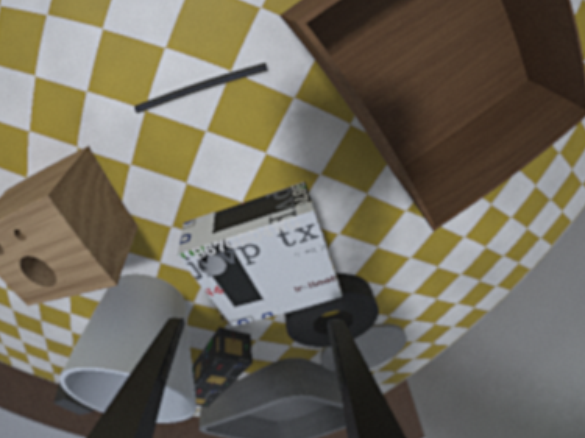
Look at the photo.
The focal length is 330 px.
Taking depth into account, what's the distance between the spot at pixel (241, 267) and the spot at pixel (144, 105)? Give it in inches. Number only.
3.9
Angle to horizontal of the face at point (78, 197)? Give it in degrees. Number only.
90
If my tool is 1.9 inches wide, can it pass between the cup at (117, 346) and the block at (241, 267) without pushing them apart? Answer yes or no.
No.
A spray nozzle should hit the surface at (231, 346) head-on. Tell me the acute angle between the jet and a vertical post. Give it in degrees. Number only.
90
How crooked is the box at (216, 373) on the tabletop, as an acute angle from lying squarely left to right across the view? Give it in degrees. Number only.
61
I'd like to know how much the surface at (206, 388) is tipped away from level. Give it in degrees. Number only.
1
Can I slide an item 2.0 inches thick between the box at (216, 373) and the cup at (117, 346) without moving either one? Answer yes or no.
No.
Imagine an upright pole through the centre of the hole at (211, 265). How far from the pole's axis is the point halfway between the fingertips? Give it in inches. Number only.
0.9
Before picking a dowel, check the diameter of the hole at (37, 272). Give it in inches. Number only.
0.9
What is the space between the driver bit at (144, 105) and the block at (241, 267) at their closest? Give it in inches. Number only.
2.6
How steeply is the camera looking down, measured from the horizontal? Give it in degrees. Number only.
52
